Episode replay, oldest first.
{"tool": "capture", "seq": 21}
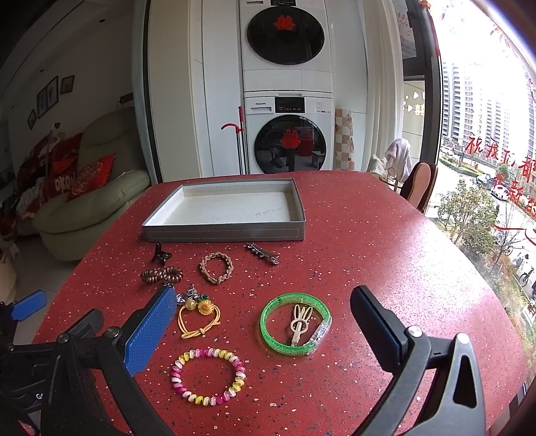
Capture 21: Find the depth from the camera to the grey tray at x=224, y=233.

The estimated depth of the grey tray at x=224, y=233 from the camera is 13.0 inches.

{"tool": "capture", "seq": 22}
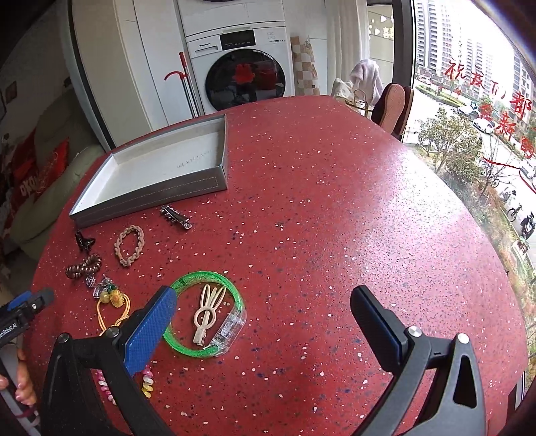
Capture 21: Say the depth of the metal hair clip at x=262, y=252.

The metal hair clip at x=262, y=252 has a depth from the camera of 11.9 inches.

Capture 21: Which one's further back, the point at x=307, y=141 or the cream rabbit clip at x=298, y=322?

Comparing the point at x=307, y=141 with the cream rabbit clip at x=298, y=322, the object at greater depth is the point at x=307, y=141.

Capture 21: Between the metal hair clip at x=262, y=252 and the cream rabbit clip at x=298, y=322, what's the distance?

The cream rabbit clip at x=298, y=322 lies at a distance from the metal hair clip at x=262, y=252 of about 4.9 inches.

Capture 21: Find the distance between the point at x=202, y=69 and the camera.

Measured from the camera, the point at x=202, y=69 is 39.9 inches away.

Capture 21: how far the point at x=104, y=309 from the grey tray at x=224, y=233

The real-world distance between the point at x=104, y=309 and the grey tray at x=224, y=233 is approximately 9.0 inches.

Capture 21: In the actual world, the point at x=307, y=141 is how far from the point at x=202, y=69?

From the point at x=307, y=141 to the point at x=202, y=69 it is 34.8 inches.

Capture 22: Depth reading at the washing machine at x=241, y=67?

The washing machine at x=241, y=67 sits 37.1 inches from the camera.

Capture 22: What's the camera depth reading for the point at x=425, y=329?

The estimated depth of the point at x=425, y=329 from the camera is 4.6 inches.

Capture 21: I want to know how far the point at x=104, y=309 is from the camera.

The point at x=104, y=309 appears at a camera distance of 8.4 inches.

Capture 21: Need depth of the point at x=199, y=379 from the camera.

The range from the camera to the point at x=199, y=379 is 6.0 inches.

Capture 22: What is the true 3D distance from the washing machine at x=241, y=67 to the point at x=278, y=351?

The vector from the washing machine at x=241, y=67 to the point at x=278, y=351 has a length of 52.4 inches.

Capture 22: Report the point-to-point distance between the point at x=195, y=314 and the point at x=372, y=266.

The point at x=195, y=314 and the point at x=372, y=266 sit about 6.2 inches from each other.

